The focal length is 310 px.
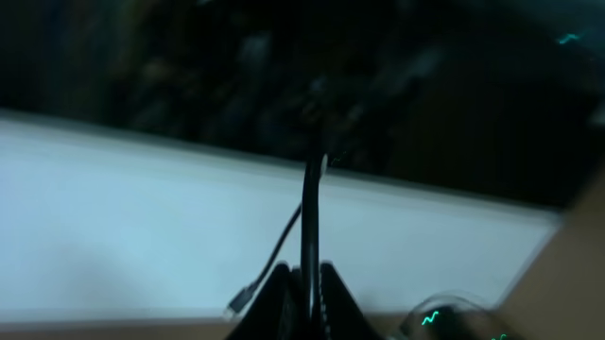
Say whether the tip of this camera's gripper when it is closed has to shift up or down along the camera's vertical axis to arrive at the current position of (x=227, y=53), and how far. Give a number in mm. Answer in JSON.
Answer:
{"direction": "up", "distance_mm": 238}

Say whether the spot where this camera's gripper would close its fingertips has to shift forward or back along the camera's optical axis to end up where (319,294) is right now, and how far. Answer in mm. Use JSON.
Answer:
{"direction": "back", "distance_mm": 17}

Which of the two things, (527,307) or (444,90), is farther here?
(527,307)

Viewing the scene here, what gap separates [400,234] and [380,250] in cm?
6.3

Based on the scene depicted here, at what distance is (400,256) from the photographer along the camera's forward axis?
2.609ft

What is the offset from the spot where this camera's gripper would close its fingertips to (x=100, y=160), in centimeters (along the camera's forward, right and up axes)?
(39.1, -32.4, 5.0)

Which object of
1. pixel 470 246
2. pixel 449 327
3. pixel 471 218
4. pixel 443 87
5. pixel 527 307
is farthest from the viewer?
pixel 527 307

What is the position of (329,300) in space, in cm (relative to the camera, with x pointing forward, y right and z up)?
(6.8, 0.6, -2.9)

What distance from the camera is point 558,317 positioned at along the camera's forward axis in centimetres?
90.8

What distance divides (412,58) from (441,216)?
397 mm

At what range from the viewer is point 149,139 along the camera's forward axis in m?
0.529

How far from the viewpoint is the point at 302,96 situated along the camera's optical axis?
603 millimetres

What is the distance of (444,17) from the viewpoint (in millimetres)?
617

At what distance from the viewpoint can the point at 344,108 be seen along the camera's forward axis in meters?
0.641

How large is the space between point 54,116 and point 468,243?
38.64 inches

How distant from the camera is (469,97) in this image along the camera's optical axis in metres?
0.723

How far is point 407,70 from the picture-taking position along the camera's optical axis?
64.5cm

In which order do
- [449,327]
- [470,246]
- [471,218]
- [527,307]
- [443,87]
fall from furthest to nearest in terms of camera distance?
[527,307] > [470,246] > [471,218] > [443,87] > [449,327]

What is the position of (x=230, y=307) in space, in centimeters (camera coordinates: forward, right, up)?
(70.7, -17.2, -31.7)

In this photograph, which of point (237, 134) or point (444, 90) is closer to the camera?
point (237, 134)

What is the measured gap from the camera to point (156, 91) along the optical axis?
1.724ft

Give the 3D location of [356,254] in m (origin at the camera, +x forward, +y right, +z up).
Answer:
(0.745, 0.126, -0.204)

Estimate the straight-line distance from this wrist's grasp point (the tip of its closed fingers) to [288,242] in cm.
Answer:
58.6

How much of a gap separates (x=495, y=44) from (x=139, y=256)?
2.859ft

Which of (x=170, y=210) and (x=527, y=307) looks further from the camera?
(x=527, y=307)

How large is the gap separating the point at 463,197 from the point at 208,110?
66.1 cm

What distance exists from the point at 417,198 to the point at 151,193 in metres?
0.566
